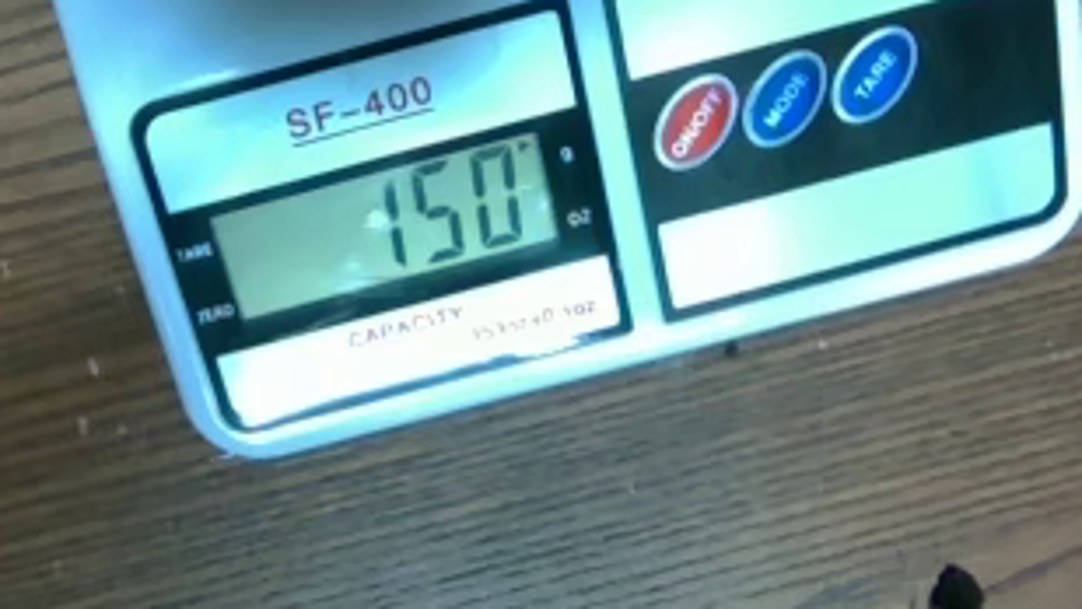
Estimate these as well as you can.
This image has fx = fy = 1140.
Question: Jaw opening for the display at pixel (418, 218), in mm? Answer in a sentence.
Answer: The estimated width of the display at pixel (418, 218) is 17 mm.

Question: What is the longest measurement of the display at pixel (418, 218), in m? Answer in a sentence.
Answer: The estimate for the length of the display at pixel (418, 218) is 0.052 m.

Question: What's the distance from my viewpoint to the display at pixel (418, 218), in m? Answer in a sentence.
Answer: In camera coordinates, the display at pixel (418, 218) has a depth of 0.180 m.

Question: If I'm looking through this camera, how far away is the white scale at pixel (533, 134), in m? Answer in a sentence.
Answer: The white scale at pixel (533, 134) lies at roughly 0.176 m from the camera.

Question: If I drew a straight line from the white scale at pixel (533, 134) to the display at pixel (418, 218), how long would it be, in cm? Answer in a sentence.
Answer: A straight line from the white scale at pixel (533, 134) to the display at pixel (418, 218) would be 2.2 cm long.

